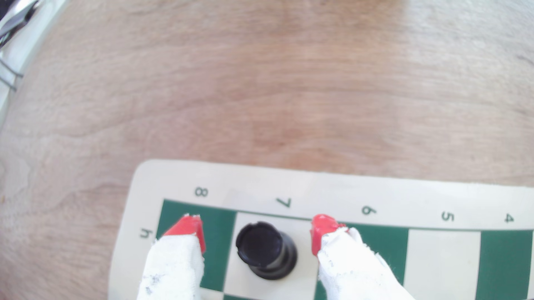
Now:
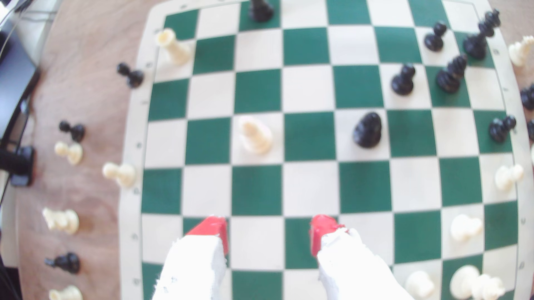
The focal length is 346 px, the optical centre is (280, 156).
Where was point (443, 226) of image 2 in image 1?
out of view
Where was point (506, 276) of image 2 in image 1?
out of view
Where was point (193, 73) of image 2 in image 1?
out of view
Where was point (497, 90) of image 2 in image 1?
out of view
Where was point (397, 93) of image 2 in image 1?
out of view
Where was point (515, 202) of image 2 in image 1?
out of view
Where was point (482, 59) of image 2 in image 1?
out of view
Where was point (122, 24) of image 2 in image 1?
[89, 177]
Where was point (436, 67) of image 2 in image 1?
out of view
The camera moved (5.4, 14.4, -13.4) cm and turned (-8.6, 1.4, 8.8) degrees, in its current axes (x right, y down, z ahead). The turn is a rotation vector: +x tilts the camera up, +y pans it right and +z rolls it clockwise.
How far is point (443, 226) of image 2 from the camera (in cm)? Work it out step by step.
Same point in image 1: out of view, so can't triangulate
Estimated depth ≈ 20.8 cm
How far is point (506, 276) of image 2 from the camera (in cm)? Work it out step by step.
Same point in image 1: out of view, so can't triangulate
Estimated depth ≈ 18.8 cm
